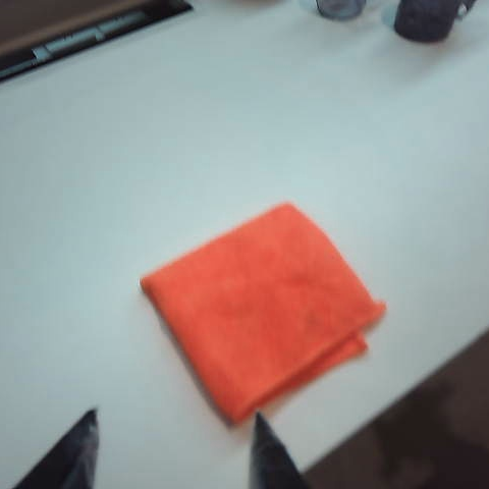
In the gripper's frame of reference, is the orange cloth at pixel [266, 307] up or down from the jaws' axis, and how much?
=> down 14.5 centimetres
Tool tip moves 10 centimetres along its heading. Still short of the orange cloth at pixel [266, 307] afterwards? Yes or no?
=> yes
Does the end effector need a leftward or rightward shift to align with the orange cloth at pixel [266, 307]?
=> right
